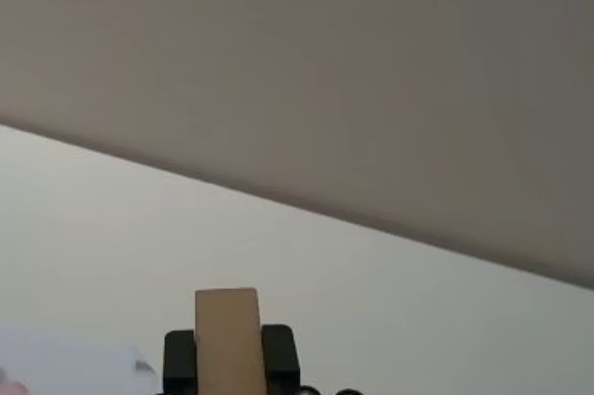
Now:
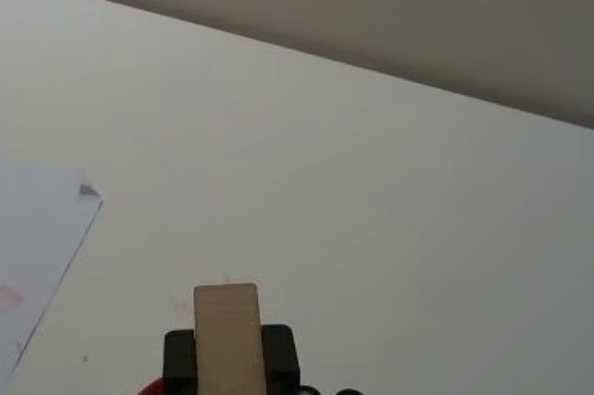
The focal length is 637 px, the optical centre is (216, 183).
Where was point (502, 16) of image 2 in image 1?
[506, 192]
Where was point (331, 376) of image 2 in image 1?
out of view
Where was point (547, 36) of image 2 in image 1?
[548, 209]
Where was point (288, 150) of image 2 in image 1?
[325, 321]
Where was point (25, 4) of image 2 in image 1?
[69, 179]
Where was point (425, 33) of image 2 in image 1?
[437, 204]
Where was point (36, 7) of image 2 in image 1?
[80, 182]
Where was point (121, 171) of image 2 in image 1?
hidden
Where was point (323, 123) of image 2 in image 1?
[355, 293]
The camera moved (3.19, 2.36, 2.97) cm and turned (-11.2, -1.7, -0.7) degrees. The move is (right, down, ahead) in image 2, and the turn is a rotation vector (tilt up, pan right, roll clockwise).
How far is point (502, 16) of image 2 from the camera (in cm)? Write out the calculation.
Match in image 1: (506, 192)
Lens distortion: small
With the camera's turn undone = (506, 192) rotated by (11.2, 1.7, 0.7) degrees = (535, 69)
Disparity in y = 69 − 16 = 53 px
Pixels from centre = 69 − 183 = -114 px
Depth = (focal length × move down − pixels from centre × move ahead) ÷ disparity = (637 × 2.36 − (-114) × 2.97) ÷ 53 = (1503.32 − (-338.58)) ÷ 53 = 1841.9 ÷ 53 = 34.8 cm
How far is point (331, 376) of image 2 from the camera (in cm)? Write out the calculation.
Match in image 1: out of view, so can't triangulate
Depth ≈ 24.0 cm
